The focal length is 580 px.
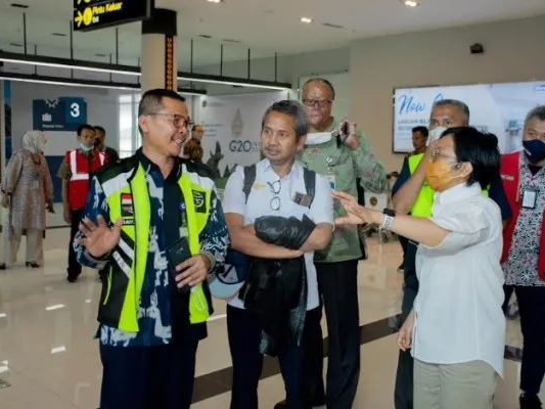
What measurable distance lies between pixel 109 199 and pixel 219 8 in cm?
792

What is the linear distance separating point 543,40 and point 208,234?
8.85 meters

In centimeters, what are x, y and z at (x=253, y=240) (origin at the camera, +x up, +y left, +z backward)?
(-14, 8, -225)

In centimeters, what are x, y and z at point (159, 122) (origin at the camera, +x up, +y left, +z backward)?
(29, 40, -203)

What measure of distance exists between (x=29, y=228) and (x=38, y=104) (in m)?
12.2

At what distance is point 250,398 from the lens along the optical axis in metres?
2.36

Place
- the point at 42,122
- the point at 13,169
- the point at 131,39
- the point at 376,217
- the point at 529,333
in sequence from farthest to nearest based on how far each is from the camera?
the point at 42,122 > the point at 131,39 > the point at 13,169 > the point at 529,333 > the point at 376,217

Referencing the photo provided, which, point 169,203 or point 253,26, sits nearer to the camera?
point 169,203

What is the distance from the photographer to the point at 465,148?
1.90 metres

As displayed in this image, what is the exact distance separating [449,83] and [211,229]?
362 inches

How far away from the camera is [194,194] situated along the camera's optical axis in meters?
2.11

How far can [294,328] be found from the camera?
7.54 feet

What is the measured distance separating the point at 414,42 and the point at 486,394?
32.2 feet

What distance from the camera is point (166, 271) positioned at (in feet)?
6.61

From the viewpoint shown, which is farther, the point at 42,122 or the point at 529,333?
the point at 42,122

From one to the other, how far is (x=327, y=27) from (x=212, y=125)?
285 inches

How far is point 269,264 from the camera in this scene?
2.27 metres

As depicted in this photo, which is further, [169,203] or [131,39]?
[131,39]

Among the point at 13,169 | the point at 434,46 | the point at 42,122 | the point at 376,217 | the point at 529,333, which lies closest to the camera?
the point at 376,217

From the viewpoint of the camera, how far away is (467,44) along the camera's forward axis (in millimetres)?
10118

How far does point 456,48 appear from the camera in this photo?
10.3 meters

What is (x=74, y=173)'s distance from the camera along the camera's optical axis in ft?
20.4

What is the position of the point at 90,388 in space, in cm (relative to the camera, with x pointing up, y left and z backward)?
(-110, 109, -345)
